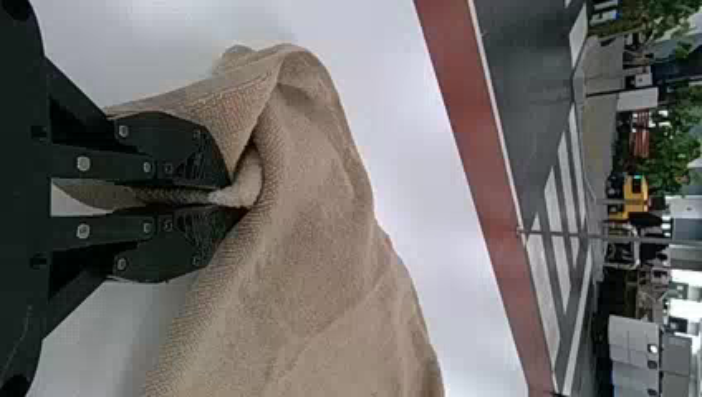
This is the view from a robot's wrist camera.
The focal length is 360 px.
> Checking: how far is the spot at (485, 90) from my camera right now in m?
2.87 m
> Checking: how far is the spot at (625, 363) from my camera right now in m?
7.23 m
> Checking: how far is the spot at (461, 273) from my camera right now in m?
0.55 m
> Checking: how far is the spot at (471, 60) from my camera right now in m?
2.64 m
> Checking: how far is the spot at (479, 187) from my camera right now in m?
2.74 m
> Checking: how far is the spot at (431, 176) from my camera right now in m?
0.47 m
